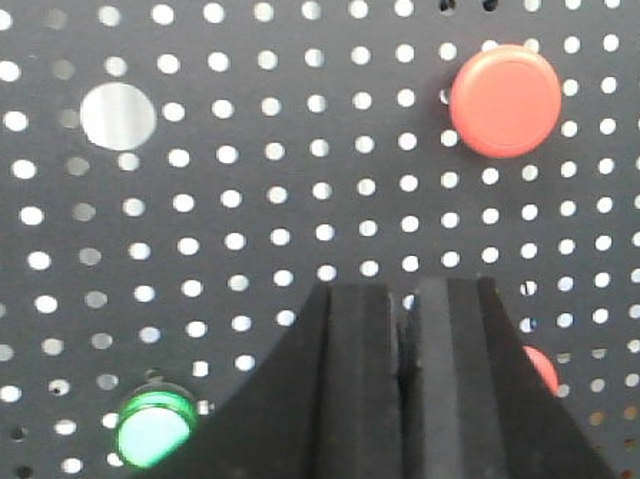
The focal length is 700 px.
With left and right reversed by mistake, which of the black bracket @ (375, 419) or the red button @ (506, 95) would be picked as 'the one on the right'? The black bracket.
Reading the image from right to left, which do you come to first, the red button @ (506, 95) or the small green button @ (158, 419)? The red button.
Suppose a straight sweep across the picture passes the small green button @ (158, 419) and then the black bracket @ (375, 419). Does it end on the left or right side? Right.
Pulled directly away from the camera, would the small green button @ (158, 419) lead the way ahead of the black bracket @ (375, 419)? Yes.
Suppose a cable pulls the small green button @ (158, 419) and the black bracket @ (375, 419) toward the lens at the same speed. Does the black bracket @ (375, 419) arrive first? Yes.
